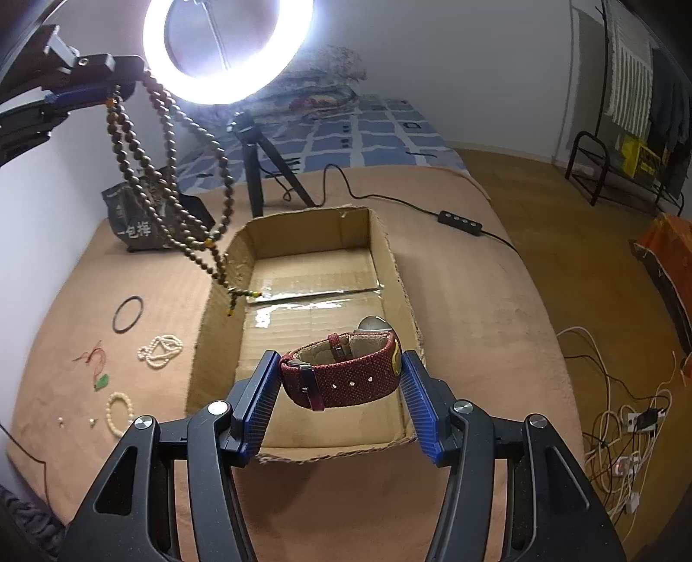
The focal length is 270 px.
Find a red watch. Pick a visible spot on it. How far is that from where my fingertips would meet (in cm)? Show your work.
Where the fingertips would meet: at (343, 360), depth ≈ 12.9 cm
Red watch: at (346, 376), depth ≈ 9.7 cm
Forward = object depth − fingertip depth = 9.7 − 12.9 = -3.2 cm
Right of the fingertips ≈ 0.1 cm
Down from the fingertips ≈ -0.3 cm
Total distance = √(forward² + right² + down²) = √((-3.2)² + 0.1² + (-0.3)²) = 3.2 cm
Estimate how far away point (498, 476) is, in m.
0.154
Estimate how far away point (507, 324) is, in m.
0.253
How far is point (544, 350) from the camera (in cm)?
22.5
